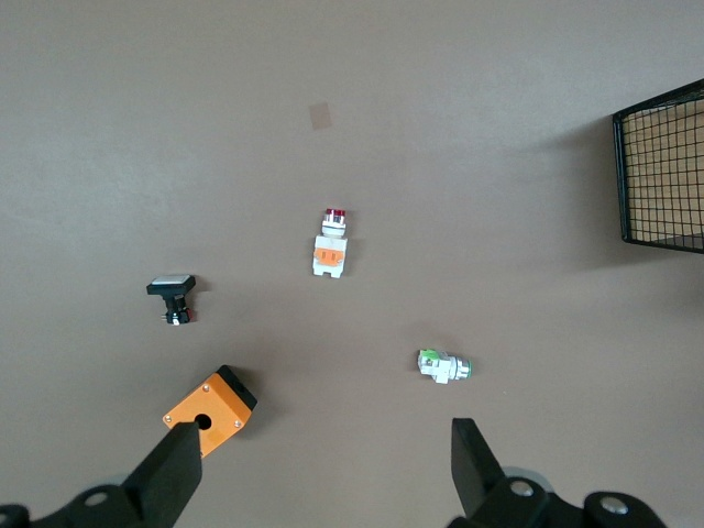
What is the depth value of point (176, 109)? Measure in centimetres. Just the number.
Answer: 52.3
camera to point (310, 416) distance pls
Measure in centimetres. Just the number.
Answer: 57.9
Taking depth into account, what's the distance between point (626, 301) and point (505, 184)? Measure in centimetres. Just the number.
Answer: 21.8
